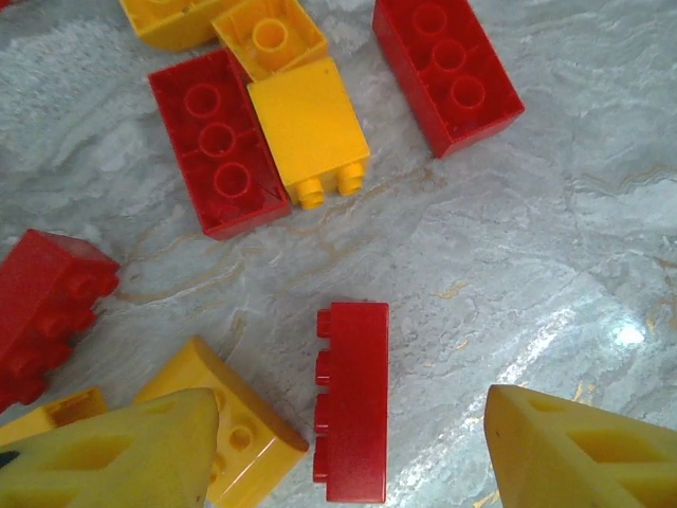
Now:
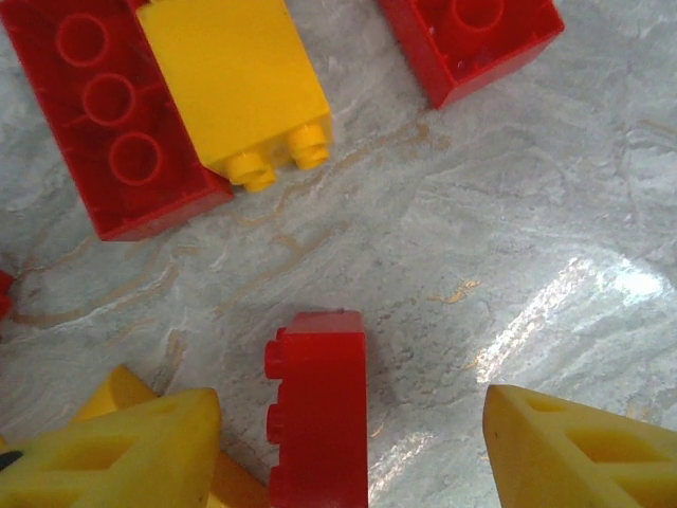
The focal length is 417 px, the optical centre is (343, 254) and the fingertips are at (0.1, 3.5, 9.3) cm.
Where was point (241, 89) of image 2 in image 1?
[312, 137]
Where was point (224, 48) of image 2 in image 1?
[302, 110]
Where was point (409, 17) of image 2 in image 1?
[421, 95]
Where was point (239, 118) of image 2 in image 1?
[310, 156]
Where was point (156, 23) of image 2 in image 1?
[258, 93]
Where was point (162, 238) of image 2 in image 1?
[234, 240]
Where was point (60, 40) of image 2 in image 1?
[187, 100]
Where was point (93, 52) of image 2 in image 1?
[209, 108]
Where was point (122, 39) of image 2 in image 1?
[229, 102]
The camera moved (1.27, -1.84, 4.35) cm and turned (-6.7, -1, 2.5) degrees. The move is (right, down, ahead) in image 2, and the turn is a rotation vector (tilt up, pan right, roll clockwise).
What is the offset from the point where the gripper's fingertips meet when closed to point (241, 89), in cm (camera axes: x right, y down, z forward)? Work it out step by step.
In image 1: (312, 137)
Lens distortion: small
With the camera's turn undone = (312, 137) rotated by (6.7, 1, -2.5) degrees = (312, 84)
Disparity in x = 312 − 241 = 71 px
Pixels from centre = 312 − 343 = -31 px
Depth = (focal length × move right − pixels from centre × move ahead) / disparity = (417 × 1.27 − (-31) × 4.35) / 71 = (529.59 − (-134.85)) / 71 = 664.44 / 71 = 9.4 cm
Right of the camera = (x − centre x) × depth / focal length = (241 − 343) × 9.4 / 417 = -2.3 cm
Down from the camera = (y − centre y) × depth / focal length = (89 − 254) × 9.4 / 417 = -3.7 cm
From the fingertips = (right, down, depth) − fingertips = (-2.3, -3.7, 9.4) − (0.1, 3.5, 9.3) = (-2.4, -7.2, 0.1) cm
Between the fingers? no
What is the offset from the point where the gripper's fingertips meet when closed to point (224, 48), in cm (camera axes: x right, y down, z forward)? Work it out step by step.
In image 1: (302, 110)
Lens distortion: small
With the camera's turn undone = (302, 110) rotated by (6.7, 1, -2.5) degrees = (300, 55)
Disparity in x = 300 − 224 = 76 px
Pixels from centre = 300 − 343 = -43 px
Depth = (focal length × move right − pixels from centre × move ahead) / disparity = (417 × 1.27 − (-43) × 4.35) / 76 = (529.59 − (-187.05)) / 76 = 716.64 / 76 = 9.4 cm
Right of the camera = (x − centre x) × depth / focal length = (224 − 343) × 9.4 / 417 = -2.7 cm
Down from the camera = (y − centre y) × depth / focal length = (48 − 254) × 9.4 / 417 = -4.6 cm
From the fingertips = (right, down, depth) − fingertips = (-2.7, -4.6, 9.4) − (0.1, 3.5, 9.3) = (-2.8, -8.1, 0.1) cm
Between the fingers? no
